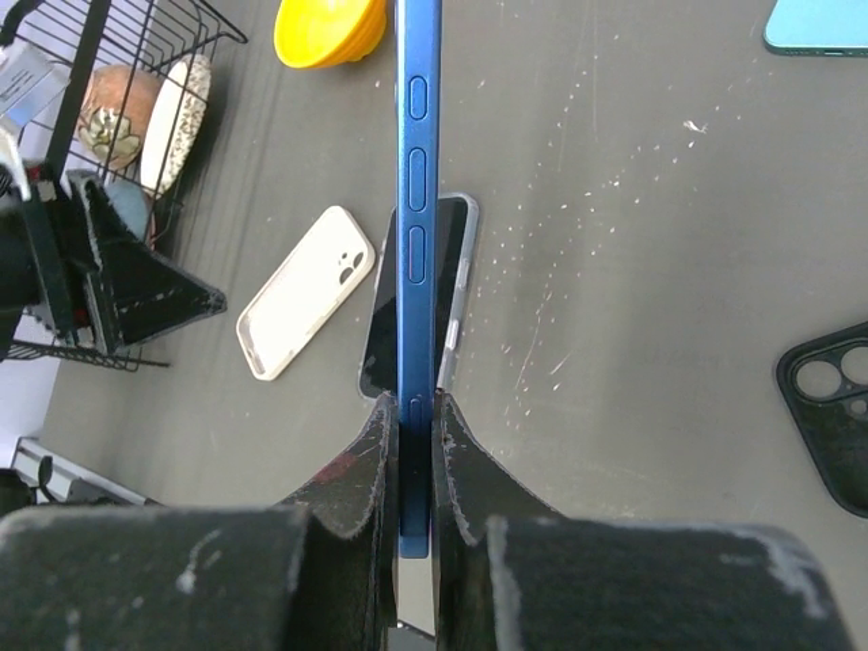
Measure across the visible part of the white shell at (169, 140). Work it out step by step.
Actual size ≈ 16.2 cm
Opposite edges: (152, 195), (196, 55)
Size in pixels = √((196 − 152)² + (195 − 55)²) = 147 px
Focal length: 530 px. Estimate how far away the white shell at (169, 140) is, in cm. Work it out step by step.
Distance from the camera = focal length × actual size ÷ size in pixels = 530 × 16.2 ÷ 147 = 58.4 cm
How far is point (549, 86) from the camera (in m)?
0.35
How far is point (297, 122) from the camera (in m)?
0.52
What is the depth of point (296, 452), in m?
0.42
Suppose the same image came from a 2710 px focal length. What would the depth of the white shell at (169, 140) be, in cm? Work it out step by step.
Distance from the camera = focal length × actual size ÷ size in pixels = 2710 × 16.2 ÷ 147 = 298.7 cm
